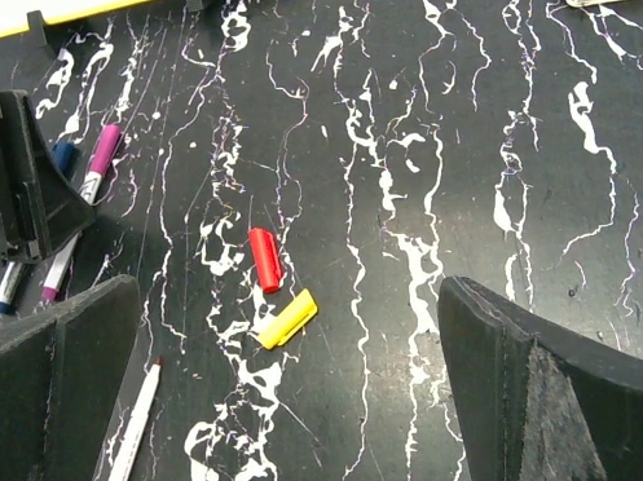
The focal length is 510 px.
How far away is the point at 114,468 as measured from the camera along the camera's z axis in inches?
11.71

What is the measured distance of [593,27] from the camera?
0.339 m

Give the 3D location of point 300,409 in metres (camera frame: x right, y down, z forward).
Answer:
(-0.012, 0.097, 0.295)

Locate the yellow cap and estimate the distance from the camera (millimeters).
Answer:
[287, 318], 305 millimeters

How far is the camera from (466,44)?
35.8cm

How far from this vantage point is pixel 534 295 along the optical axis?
28.7 centimetres

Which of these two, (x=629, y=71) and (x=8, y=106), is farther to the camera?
(x=629, y=71)

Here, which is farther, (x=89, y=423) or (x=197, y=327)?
(x=197, y=327)

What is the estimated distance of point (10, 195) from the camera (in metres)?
0.284

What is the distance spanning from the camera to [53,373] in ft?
0.315

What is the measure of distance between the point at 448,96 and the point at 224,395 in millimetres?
244

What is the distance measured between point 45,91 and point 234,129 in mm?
199

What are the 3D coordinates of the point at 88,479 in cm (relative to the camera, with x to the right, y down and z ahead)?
(-5.2, 5.3, 11.3)

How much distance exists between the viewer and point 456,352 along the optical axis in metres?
0.132

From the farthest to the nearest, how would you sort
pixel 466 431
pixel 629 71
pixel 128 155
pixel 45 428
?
pixel 128 155
pixel 629 71
pixel 466 431
pixel 45 428

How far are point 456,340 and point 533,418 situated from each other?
43mm

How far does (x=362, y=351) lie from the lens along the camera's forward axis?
0.979ft

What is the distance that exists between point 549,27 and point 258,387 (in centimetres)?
30.8

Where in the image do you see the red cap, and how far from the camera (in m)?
[265,259], 0.323 m
